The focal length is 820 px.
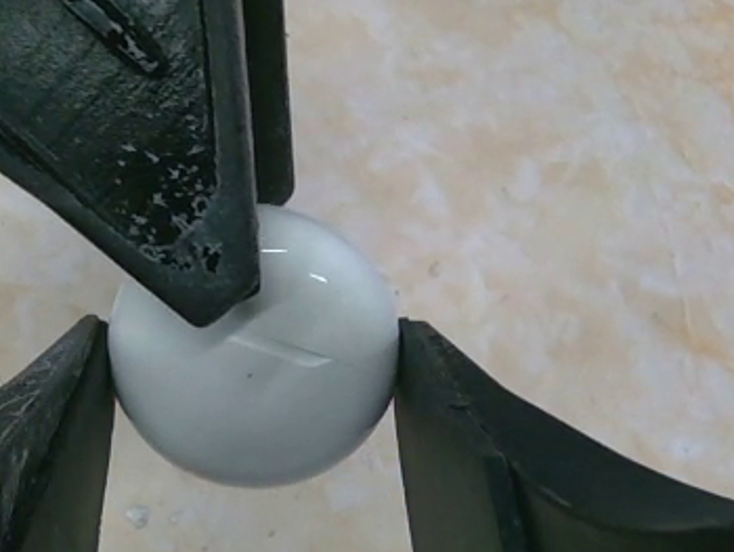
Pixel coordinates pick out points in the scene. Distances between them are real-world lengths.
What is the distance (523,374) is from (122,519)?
19.4 cm

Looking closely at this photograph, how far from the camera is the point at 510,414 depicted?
0.338ft

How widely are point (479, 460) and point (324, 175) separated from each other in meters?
0.316

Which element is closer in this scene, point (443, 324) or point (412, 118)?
point (443, 324)

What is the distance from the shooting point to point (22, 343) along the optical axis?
1.073 feet

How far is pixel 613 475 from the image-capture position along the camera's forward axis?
85 mm

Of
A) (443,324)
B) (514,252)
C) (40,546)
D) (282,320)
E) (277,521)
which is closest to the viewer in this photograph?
(40,546)

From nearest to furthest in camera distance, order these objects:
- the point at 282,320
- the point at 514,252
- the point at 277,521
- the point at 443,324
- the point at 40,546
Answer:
the point at 40,546 < the point at 282,320 < the point at 277,521 < the point at 443,324 < the point at 514,252

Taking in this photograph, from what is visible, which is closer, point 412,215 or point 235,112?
point 235,112

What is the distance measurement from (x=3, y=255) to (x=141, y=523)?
0.410 feet

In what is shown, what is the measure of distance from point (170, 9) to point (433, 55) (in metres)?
0.364

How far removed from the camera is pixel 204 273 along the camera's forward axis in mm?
111

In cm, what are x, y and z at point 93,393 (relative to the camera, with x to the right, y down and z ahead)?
(-4.2, 1.8, 12.4)

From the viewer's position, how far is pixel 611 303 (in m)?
0.431

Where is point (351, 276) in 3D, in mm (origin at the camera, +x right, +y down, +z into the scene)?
(-3, 0, 133)

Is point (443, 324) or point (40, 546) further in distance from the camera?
point (443, 324)

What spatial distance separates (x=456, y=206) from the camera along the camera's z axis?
419mm

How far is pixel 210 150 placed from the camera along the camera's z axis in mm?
104

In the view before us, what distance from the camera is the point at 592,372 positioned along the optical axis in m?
0.414

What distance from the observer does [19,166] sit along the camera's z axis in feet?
0.337

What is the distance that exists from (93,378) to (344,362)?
3.9cm

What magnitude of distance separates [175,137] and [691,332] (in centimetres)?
39.1

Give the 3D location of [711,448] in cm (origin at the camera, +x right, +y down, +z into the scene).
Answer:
(16.7, 8.3, 42.3)
